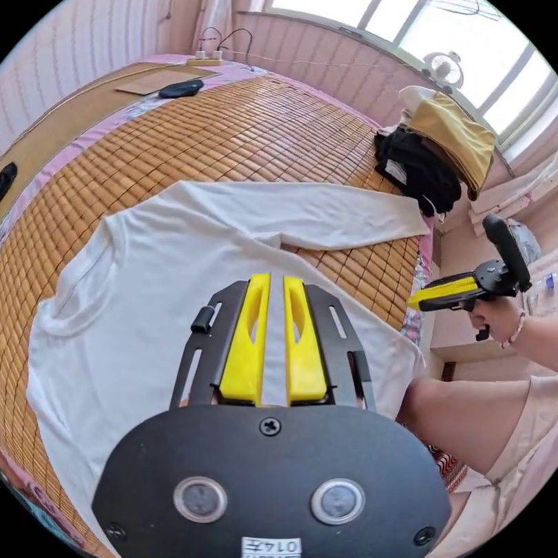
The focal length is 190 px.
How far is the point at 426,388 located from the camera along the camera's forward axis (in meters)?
0.336

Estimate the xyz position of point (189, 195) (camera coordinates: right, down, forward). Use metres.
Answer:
(-0.152, -0.139, 0.291)

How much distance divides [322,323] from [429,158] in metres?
0.546

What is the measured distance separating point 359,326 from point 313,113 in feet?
2.303

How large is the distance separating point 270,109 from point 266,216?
453 millimetres

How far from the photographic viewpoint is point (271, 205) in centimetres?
33.8

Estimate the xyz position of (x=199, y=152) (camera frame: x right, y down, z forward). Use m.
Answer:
(-0.175, -0.276, 0.353)

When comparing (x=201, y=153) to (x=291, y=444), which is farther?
(x=201, y=153)

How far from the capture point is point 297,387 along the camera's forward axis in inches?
2.47

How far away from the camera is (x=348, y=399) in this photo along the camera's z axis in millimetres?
58

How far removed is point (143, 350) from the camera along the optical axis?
21.4 cm

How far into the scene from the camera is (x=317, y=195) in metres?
0.374

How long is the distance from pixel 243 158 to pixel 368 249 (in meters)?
0.326

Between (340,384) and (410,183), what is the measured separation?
2.013 ft

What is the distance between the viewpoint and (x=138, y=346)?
0.701ft

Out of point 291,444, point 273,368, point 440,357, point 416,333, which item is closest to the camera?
point 291,444

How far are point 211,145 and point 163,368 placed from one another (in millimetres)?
445

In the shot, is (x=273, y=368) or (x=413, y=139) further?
(x=413, y=139)

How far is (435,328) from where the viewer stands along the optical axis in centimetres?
107.6

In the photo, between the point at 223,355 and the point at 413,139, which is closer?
the point at 223,355

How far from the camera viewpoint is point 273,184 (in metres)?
0.358

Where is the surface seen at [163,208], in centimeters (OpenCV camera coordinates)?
(-19.1, -11.6, 27.7)

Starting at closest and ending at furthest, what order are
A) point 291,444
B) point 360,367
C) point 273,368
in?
point 291,444 < point 360,367 < point 273,368
